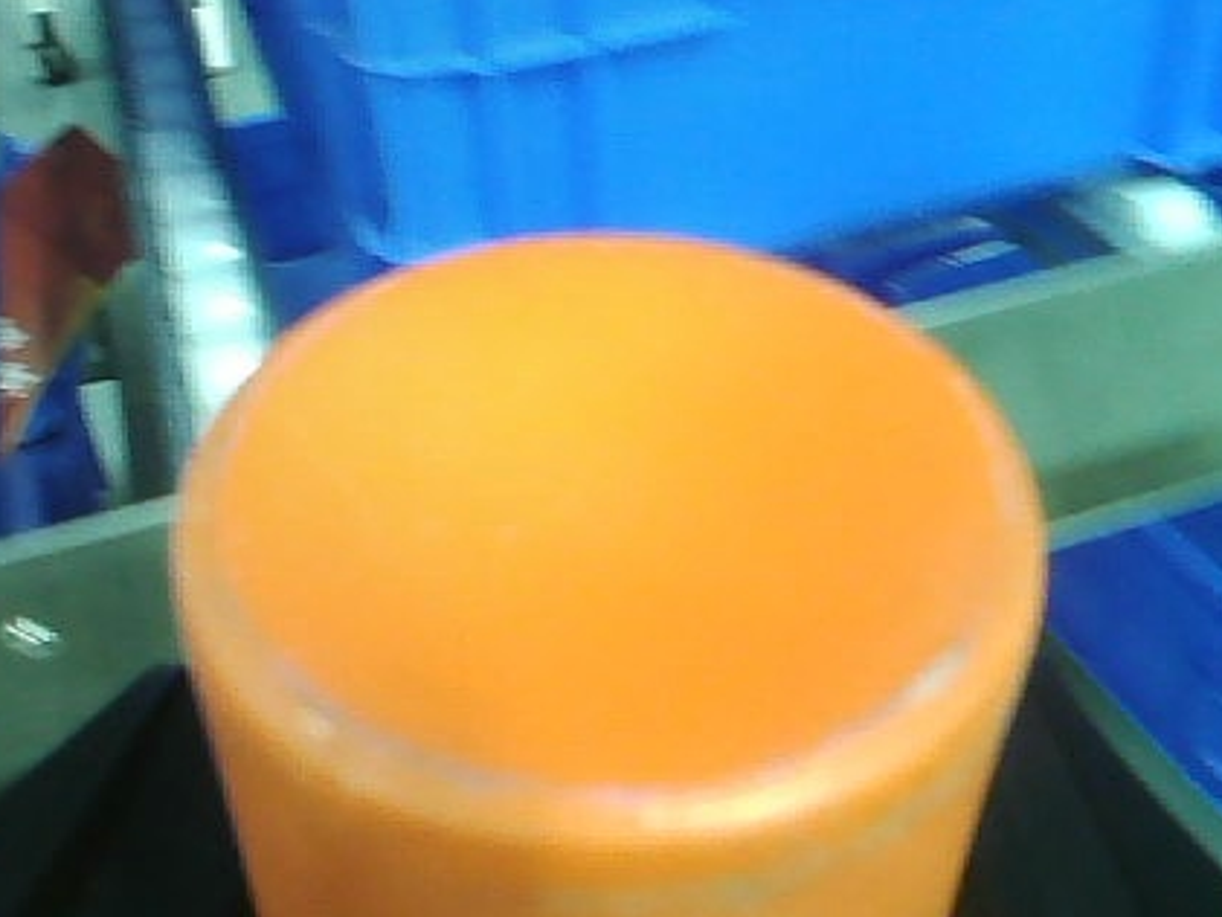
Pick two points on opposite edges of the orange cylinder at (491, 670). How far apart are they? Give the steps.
True size: about 4.3 cm
Edge pixels: (190, 670), (1028, 670)
Apparent size = 1028 - 190 = 838 px
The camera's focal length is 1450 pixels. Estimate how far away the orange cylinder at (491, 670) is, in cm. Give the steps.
Depth = focal length * true size / apparent size = 1450 * 4.3 / 838 = 7.4 cm
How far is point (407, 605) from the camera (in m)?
0.07
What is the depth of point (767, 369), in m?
0.09
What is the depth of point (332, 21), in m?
0.37
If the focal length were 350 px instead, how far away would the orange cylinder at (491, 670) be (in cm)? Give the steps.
Depth = focal length * true size / apparent size = 350 * 4.3 / 838 = 1.8 cm
